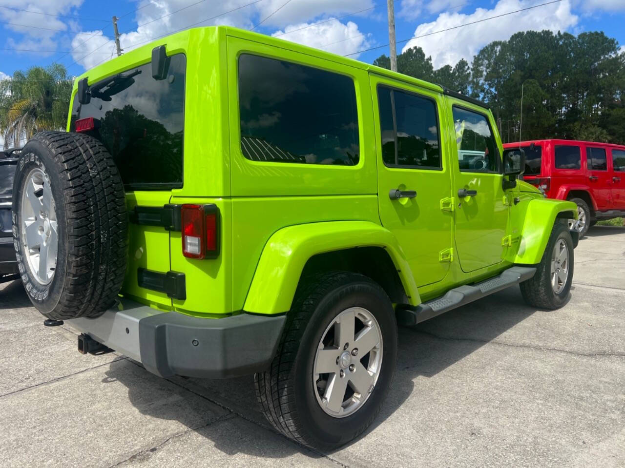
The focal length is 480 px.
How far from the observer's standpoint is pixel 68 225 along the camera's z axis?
2180mm

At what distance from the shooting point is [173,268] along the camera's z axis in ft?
7.52

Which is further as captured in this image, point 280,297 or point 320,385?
point 320,385

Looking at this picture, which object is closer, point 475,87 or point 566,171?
point 566,171

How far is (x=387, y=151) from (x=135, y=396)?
2297mm

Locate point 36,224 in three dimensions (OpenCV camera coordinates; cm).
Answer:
(-147, -5, 257)

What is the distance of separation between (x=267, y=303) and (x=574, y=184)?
9730 millimetres

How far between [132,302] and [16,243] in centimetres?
83

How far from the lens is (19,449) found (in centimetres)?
256

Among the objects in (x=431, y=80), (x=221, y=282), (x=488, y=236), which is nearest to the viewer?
(x=221, y=282)

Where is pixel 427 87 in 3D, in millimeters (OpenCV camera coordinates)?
(834, -1064, 3488)

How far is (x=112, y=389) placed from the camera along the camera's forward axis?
3291mm

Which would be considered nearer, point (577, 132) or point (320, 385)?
point (320, 385)

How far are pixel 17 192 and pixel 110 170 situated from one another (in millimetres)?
765

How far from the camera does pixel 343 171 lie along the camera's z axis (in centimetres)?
266

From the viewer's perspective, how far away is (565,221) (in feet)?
16.9

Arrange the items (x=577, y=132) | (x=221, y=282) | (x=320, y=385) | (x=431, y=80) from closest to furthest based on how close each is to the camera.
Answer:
(x=221, y=282) < (x=320, y=385) < (x=577, y=132) < (x=431, y=80)

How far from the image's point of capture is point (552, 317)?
4828mm

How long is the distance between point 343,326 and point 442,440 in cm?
83

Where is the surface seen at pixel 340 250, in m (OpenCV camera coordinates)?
(0.15, 0.09, 2.55)

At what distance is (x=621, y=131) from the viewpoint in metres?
38.4

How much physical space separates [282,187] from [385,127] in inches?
39.7

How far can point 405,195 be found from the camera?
306 cm
